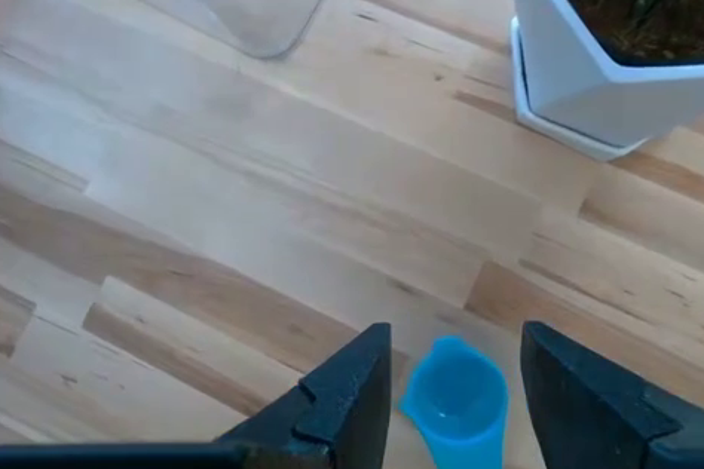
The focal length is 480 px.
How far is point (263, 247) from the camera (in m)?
0.349
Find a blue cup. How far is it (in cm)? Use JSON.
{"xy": [455, 404], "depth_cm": 31.6}
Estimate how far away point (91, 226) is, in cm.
36.1
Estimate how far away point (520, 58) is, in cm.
32.8
